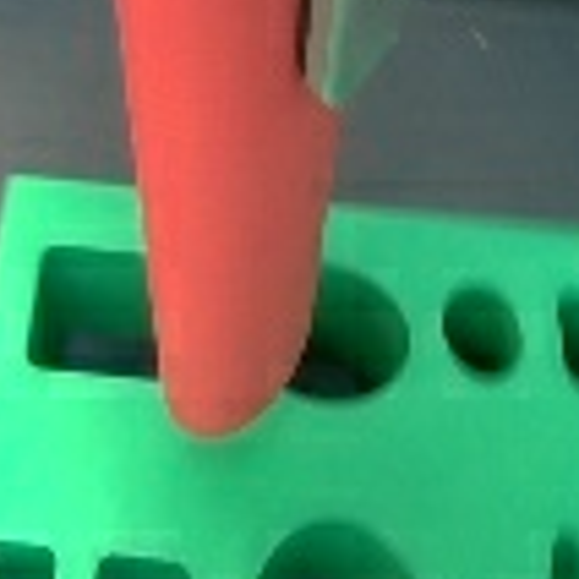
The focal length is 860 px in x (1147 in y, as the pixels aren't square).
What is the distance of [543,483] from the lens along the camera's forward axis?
277 mm

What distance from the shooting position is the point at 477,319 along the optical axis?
311 mm

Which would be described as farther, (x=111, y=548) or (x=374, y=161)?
(x=374, y=161)

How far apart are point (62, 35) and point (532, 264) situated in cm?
22.2

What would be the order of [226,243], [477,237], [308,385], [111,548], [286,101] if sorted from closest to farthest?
[286,101] → [226,243] → [111,548] → [477,237] → [308,385]

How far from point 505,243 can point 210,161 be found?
190 millimetres

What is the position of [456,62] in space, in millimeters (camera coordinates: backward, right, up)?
(-403, 78, 80)

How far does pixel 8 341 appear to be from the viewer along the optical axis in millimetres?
275

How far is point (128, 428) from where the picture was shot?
10.59 inches

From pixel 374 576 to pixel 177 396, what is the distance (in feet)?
0.348

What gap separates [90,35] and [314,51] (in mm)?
287

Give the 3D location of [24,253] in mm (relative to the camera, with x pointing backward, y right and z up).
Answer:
(-287, -91, 9)

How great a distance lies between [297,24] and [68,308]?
0.703ft

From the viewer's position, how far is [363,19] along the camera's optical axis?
12.2 cm

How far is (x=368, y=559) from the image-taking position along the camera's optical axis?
10.97 inches

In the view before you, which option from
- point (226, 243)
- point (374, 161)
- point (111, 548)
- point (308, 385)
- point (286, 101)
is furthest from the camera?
point (374, 161)

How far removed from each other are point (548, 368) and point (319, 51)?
0.627 feet

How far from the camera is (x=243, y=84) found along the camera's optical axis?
128 millimetres

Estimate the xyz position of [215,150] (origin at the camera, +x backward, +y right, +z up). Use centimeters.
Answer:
(-13.8, -1.2, 1.7)

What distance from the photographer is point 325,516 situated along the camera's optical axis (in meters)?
0.266

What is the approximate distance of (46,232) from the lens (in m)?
0.291

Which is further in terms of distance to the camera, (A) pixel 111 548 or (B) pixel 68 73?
(B) pixel 68 73

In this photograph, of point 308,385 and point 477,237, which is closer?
point 477,237
